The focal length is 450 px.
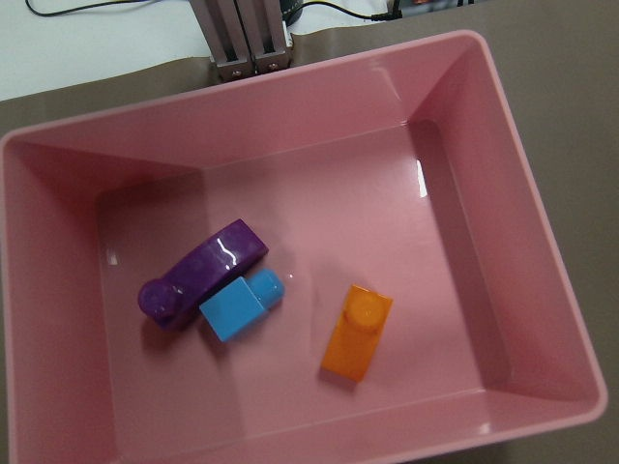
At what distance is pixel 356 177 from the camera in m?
0.374

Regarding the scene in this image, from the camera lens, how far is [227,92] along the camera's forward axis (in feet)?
0.963

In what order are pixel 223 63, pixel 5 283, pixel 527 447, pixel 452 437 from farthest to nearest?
pixel 223 63 > pixel 527 447 > pixel 5 283 > pixel 452 437

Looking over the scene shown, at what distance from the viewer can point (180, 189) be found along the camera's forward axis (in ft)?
1.254

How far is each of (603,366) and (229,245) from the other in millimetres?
292

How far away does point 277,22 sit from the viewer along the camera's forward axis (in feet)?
1.141

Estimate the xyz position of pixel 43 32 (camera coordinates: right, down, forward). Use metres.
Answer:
(-0.338, -0.251, 0.563)

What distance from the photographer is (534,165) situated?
368mm

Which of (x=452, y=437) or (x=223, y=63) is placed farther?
(x=223, y=63)

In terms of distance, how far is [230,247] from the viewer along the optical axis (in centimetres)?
33.7

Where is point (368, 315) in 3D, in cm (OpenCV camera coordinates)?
(3.8, 5.5, 29.0)

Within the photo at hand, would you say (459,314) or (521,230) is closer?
(521,230)

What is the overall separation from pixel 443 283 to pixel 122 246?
26.4 centimetres

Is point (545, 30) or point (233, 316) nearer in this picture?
point (233, 316)

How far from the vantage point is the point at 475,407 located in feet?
0.960

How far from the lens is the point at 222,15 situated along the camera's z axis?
1.082 ft

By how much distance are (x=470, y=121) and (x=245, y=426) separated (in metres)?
0.279

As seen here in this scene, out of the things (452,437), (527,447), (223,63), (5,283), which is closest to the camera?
(452,437)

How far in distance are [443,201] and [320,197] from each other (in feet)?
0.329

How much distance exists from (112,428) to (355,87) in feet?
1.021

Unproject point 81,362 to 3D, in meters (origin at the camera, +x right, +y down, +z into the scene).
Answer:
(-0.164, 0.095, 0.319)

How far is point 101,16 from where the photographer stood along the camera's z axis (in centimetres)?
56.2

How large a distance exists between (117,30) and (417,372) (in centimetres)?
52.8
